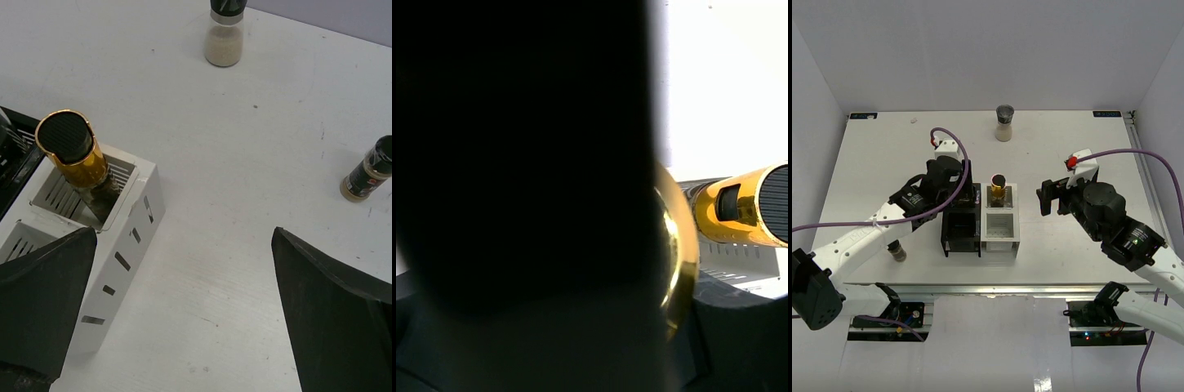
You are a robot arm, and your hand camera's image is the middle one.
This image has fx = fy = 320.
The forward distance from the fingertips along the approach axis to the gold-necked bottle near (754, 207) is 1.2 cm.
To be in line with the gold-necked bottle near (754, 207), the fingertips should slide 9.0 cm to the right.
